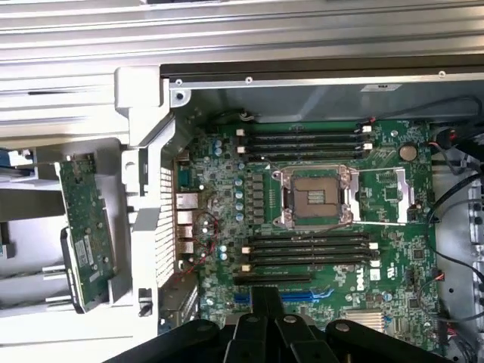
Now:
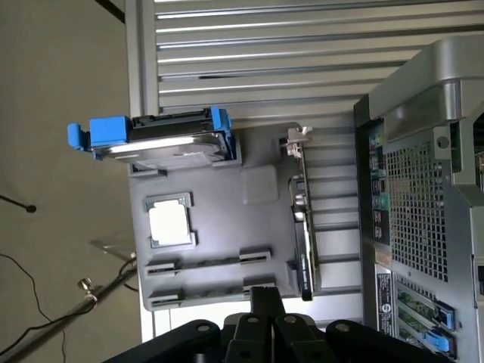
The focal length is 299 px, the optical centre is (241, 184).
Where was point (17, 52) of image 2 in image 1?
out of view
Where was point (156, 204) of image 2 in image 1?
out of view
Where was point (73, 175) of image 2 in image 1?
hidden
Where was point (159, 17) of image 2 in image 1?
out of view
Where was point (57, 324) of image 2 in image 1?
out of view
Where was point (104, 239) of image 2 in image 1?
hidden
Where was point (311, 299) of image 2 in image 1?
[82, 312]
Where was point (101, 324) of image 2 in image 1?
hidden
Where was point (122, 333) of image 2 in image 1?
hidden
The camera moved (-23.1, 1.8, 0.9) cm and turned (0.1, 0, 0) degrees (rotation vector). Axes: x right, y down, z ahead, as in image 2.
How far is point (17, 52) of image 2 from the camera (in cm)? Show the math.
In image 1: out of view, so can't triangulate
Depth ≈ 128.8 cm
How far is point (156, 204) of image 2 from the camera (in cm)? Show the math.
In image 1: out of view, so can't triangulate
Depth ≈ 35.2 cm
